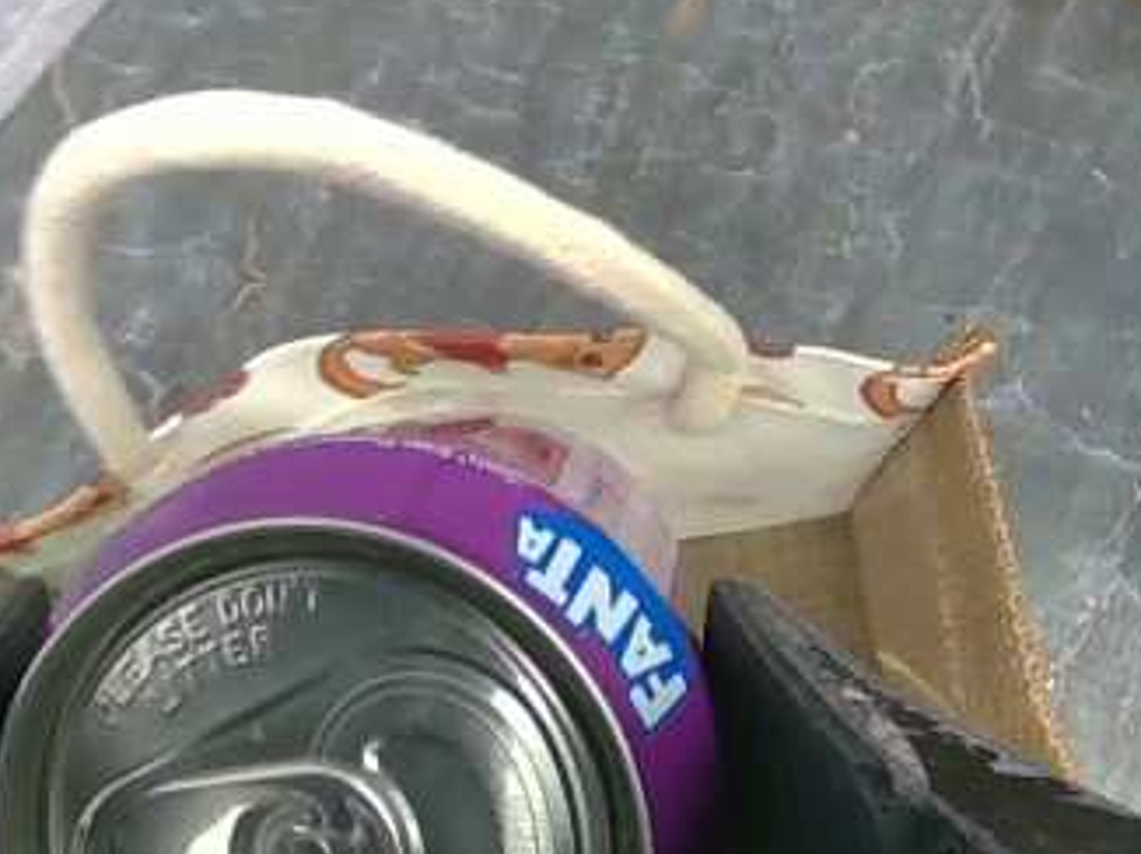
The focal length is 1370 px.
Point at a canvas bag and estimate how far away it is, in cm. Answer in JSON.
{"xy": [824, 477], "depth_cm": 31.3}
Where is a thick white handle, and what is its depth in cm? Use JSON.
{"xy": [225, 127], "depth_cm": 17.1}
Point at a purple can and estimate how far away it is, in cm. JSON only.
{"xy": [358, 803], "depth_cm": 10.5}
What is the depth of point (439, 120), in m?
0.44
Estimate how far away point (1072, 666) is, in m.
0.37
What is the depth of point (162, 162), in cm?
17.7
